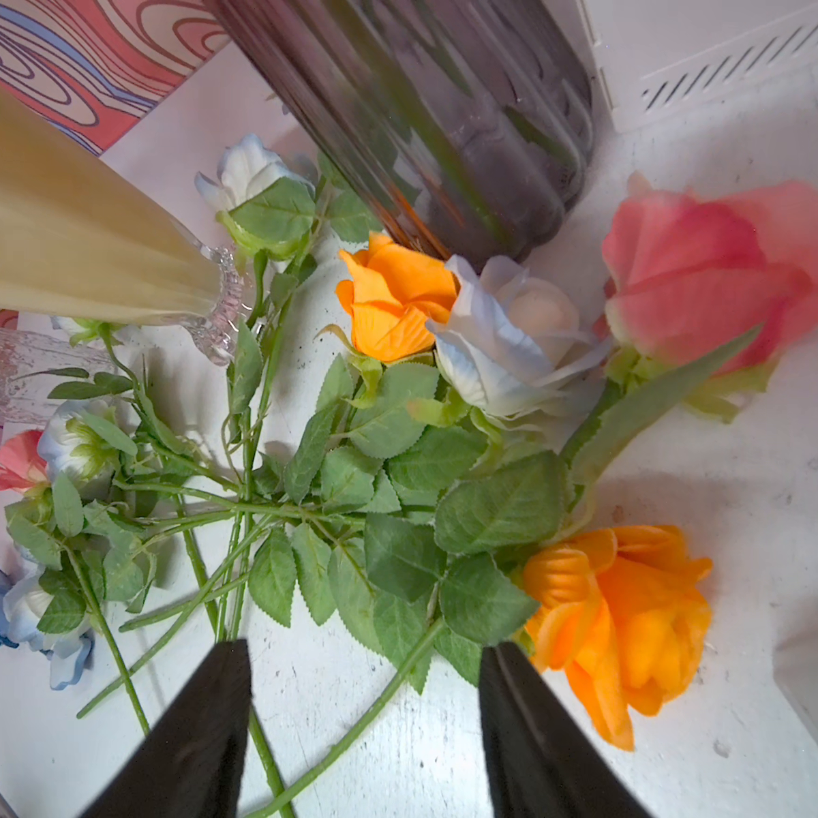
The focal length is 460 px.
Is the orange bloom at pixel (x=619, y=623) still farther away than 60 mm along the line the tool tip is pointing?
No
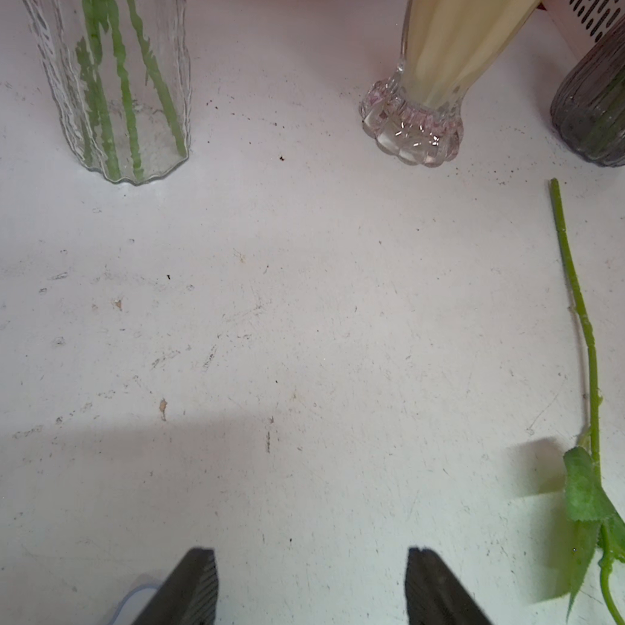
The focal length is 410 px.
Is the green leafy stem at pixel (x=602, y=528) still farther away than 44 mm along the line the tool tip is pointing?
Yes
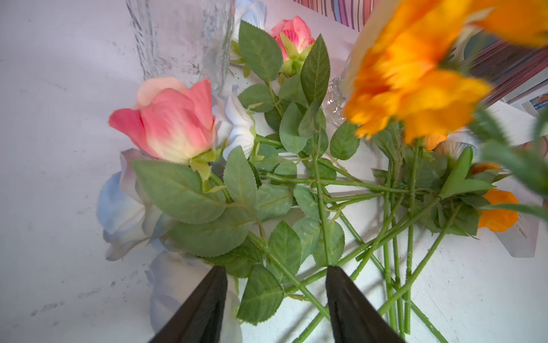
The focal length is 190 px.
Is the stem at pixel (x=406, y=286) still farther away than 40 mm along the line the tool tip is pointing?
Yes
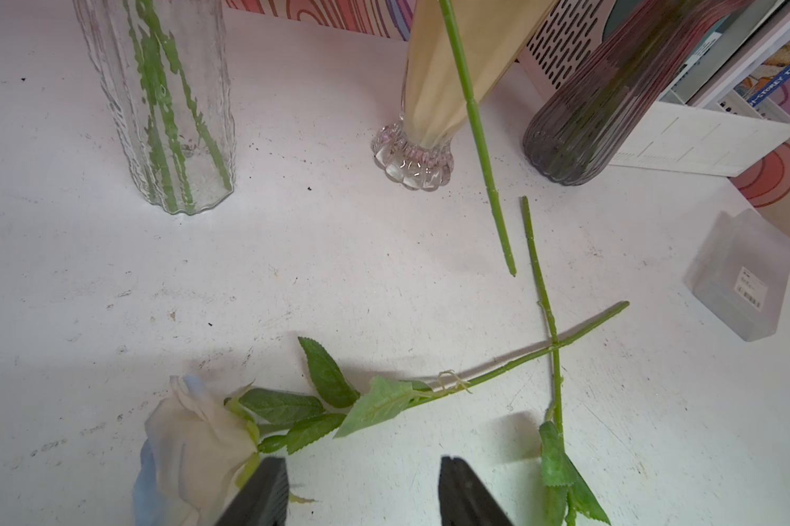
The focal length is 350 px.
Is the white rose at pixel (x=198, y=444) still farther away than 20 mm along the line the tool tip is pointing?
Yes
